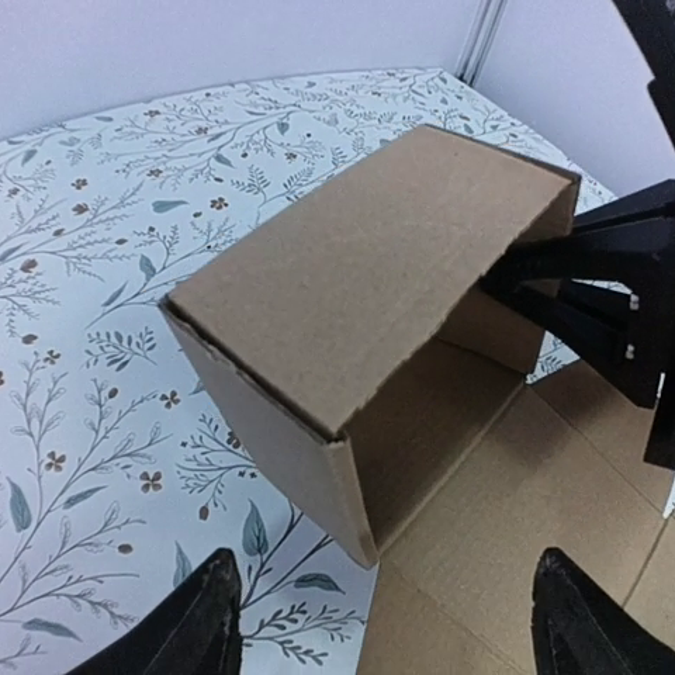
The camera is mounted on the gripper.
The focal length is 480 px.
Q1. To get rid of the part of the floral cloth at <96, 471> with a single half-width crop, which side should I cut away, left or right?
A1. left

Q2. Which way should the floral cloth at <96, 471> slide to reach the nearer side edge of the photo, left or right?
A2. left

